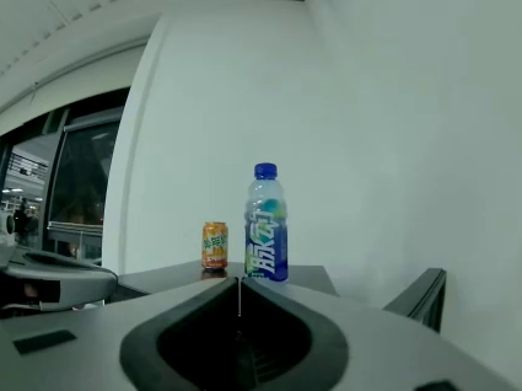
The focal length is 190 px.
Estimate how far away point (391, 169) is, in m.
0.489
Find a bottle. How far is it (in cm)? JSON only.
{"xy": [268, 223], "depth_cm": 27.3}
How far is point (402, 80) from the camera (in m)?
0.401
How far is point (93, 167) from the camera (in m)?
1.033
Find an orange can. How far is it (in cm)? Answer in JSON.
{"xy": [213, 246], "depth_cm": 41.8}
